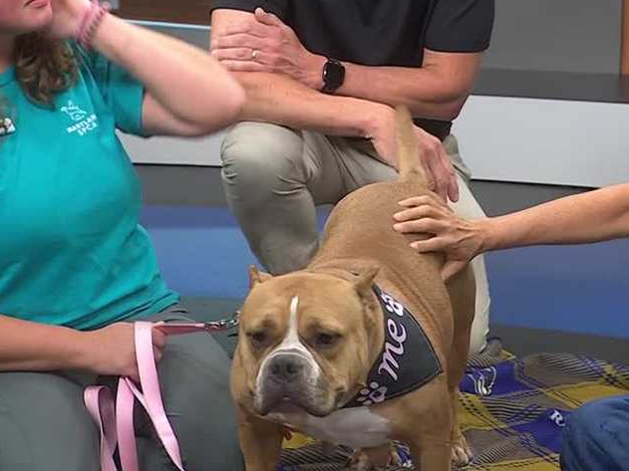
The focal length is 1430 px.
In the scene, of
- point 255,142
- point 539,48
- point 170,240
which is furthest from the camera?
point 539,48

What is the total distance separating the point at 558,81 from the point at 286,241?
2461 mm

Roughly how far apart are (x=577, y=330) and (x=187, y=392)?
4.60 ft

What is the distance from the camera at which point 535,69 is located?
218 inches

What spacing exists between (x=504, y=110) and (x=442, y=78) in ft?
6.24

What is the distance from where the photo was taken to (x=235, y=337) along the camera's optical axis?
9.78 feet

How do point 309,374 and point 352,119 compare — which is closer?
point 309,374

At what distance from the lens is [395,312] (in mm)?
2232

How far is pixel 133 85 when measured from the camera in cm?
259

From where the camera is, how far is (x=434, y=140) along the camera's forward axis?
112 inches

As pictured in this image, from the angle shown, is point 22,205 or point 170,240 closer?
point 22,205

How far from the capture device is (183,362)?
258 centimetres

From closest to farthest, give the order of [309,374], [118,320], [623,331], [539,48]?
[309,374], [118,320], [623,331], [539,48]

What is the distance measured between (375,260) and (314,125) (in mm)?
687

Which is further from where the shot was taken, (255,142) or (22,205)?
(255,142)

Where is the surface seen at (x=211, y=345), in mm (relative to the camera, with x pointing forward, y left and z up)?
(2668, 191, -204)

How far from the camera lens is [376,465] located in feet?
8.95

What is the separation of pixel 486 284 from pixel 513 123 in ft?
5.49

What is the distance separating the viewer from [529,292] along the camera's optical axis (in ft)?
12.9

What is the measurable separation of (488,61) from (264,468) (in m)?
3.46

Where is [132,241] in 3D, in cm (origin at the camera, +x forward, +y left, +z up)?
(260, 33, -1)

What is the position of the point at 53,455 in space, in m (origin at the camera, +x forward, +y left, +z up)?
(2.38, 0.43, -0.37)

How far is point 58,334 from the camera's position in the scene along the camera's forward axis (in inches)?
95.2
